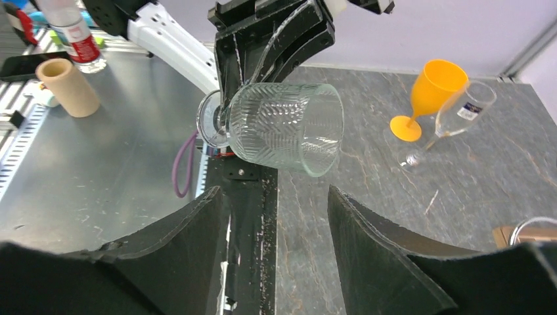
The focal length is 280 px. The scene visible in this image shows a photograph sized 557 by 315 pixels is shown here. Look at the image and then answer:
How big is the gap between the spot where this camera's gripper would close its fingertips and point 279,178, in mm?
421

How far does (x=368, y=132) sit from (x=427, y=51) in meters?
0.350

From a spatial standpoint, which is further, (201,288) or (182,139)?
(182,139)

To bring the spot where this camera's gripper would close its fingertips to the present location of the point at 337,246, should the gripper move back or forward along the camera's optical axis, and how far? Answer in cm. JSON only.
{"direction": "back", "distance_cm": 2.4}

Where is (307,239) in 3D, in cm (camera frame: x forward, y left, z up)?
(51.0, -5.4, -14.5)

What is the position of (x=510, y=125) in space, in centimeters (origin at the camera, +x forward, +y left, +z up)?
(69.8, -58.0, 8.4)

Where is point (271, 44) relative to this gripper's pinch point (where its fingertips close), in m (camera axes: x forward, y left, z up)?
(0.083, 0.003, 0.111)

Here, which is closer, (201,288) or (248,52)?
(201,288)

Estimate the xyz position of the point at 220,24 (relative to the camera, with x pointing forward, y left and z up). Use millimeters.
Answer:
(256, 52, 122)

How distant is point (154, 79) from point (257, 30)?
519mm

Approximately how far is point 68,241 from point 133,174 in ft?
0.491

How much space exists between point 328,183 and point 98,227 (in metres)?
0.427

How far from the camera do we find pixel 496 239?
53.6cm

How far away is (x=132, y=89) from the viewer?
0.655 meters

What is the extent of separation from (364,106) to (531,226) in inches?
16.28

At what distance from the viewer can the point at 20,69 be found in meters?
0.645

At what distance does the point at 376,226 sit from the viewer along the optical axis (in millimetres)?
90

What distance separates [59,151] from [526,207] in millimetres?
954

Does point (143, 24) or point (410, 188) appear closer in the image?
point (143, 24)

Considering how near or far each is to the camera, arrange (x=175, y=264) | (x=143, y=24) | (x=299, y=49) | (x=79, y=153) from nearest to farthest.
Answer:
1. (x=175, y=264)
2. (x=299, y=49)
3. (x=143, y=24)
4. (x=79, y=153)

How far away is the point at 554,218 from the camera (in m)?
0.574

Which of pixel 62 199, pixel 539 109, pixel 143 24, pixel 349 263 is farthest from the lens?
pixel 539 109

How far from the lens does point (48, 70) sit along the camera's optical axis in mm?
529

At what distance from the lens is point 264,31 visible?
246mm

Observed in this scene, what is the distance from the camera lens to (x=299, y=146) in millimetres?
182

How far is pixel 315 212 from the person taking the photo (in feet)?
1.761

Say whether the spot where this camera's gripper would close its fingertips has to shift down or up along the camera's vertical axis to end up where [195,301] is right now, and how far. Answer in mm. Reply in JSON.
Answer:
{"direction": "down", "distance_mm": 34}
